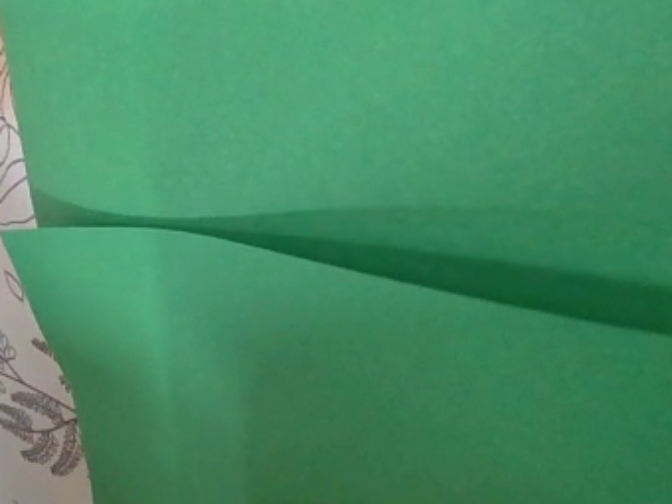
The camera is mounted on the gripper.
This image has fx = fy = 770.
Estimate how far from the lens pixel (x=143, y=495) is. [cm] Maybe 10.1 cm.
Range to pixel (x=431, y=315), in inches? Somewhere near 2.6 in.
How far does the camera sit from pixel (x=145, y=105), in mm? The camera is 82 mm from pixel (x=145, y=105).
